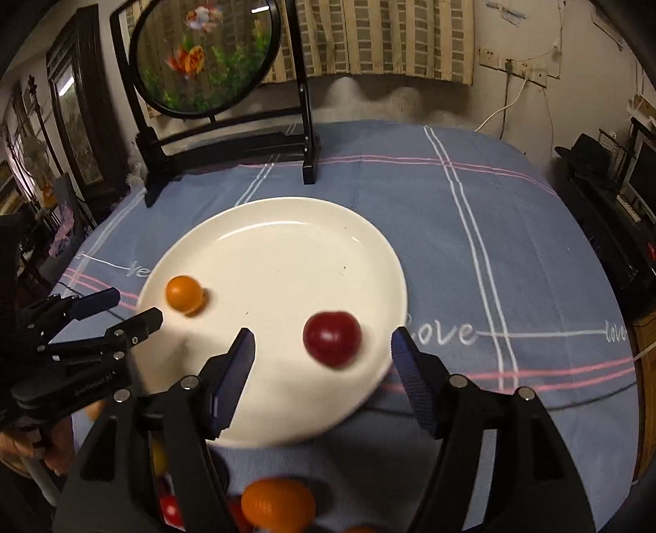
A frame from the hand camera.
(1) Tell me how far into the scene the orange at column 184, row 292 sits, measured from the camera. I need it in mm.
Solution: Approximately 208 millimetres.
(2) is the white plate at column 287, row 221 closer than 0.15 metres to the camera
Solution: No.
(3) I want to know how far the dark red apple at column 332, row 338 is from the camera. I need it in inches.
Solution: Approximately 6.2 inches.
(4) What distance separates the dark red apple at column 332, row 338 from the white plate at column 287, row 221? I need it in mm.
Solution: Approximately 162 millimetres.
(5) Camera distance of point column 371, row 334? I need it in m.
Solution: Approximately 0.184 metres.
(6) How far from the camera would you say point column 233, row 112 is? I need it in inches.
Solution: Approximately 36.6 inches.
